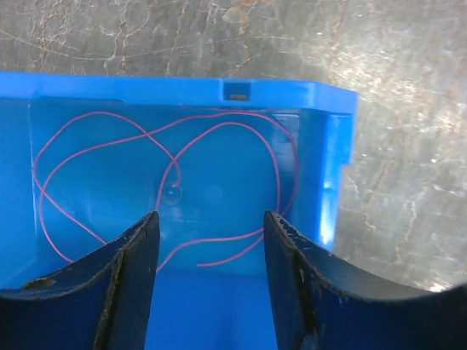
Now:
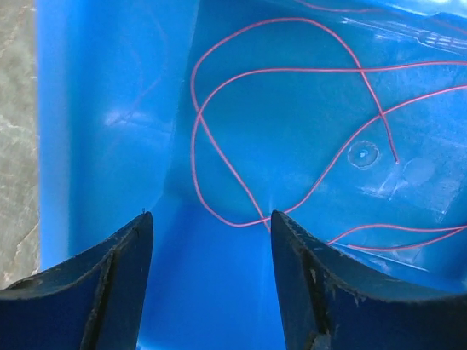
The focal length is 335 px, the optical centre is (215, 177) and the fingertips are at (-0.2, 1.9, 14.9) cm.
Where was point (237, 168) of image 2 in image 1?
[84, 223]
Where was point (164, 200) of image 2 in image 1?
[38, 261]
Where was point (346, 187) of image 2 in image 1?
[168, 219]
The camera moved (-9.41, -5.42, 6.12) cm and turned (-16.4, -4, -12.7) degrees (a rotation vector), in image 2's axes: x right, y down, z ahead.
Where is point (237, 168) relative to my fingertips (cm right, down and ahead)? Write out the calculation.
Match in image 1: (84, 223)
Lens distortion: small
Without the rotation = (84, 223) rotated by (16.4, 4, 12.7) degrees = (112, 100)
Shift in x = 112 - 237 = -125 px
Pixels from centre = 112 - 215 = -103 px
Depth = (focal length * move right - pixels from centre * move ahead) / shift = (335 * (-9.41) - (-103) * 6.12) / (-125) = (-3152.35 - (-630.36)) / (-125) = -2521.99 / (-125) = 20.2 cm
Right of the camera = (x - centre x) * depth / focal length = (237 - 215) * 20.2 / 335 = 1.3 cm
Down from the camera = (y - centre y) * depth / focal length = (168 - 177) * 20.2 / 335 = -0.5 cm
From the fingertips = (right, down, depth) - fingertips = (1.3, -0.5, 20.2) - (-0.2, 1.9, 14.9) = (1.5, -2.4, 5.3) cm
Between the fingers? no
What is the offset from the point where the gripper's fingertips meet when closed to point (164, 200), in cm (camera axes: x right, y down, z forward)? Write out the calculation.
Match in image 1: (38, 261)
Lens distortion: small
Without the rotation = (38, 261) rotated by (16.4, 4, 12.7) degrees = (66, 127)
Shift in x = 66 - 164 = -98 px
Pixels from centre = 66 - 215 = -149 px
Depth = (focal length * move right - pixels from centre * move ahead) / shift = (335 * (-9.41) - (-149) * 6.12) / (-98) = (-3152.35 - (-911.88)) / (-98) = -2240.47 / (-98) = 22.9 cm
Right of the camera = (x - centre x) * depth / focal length = (164 - 215) * 22.9 / 335 = -3.5 cm
Down from the camera = (y - centre y) * depth / focal length = (200 - 177) * 22.9 / 335 = 1.6 cm
From the fingertips = (right, down, depth) - fingertips = (-3.5, 1.6, 22.9) - (-0.2, 1.9, 14.9) = (-3.3, -0.3, 8.0) cm
Between the fingers? no
